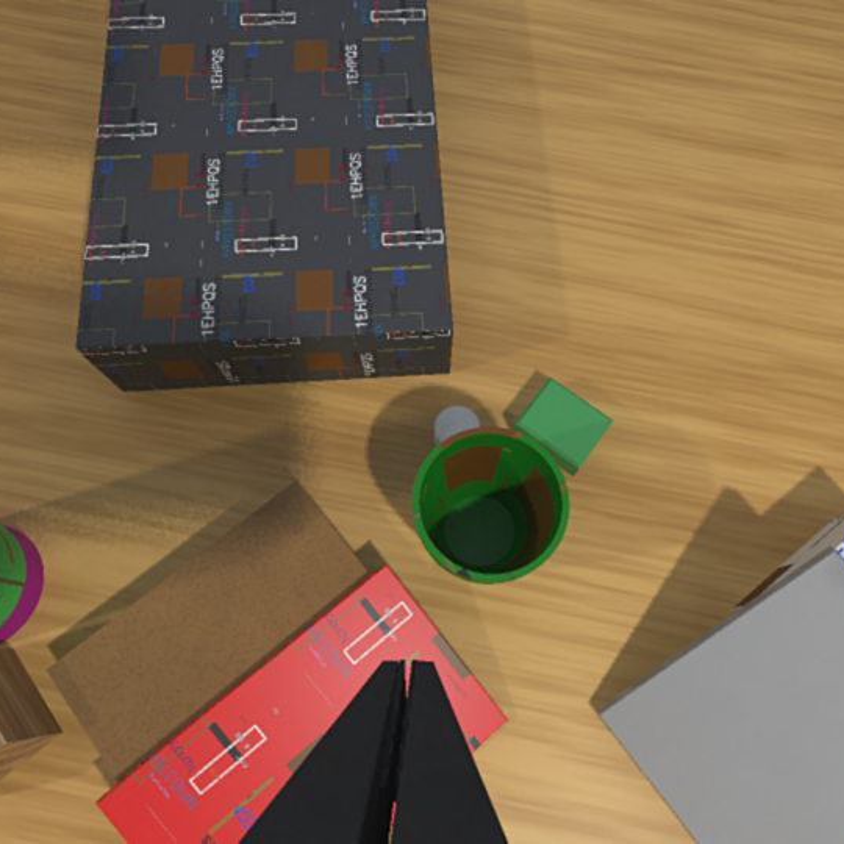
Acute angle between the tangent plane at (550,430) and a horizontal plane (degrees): 0
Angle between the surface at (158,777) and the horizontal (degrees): 16
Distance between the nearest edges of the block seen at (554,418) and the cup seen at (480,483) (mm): 23
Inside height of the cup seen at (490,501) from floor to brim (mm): 60
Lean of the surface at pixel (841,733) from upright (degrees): 58
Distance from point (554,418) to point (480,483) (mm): 45
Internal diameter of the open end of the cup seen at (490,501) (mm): 53
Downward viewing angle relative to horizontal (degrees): 71
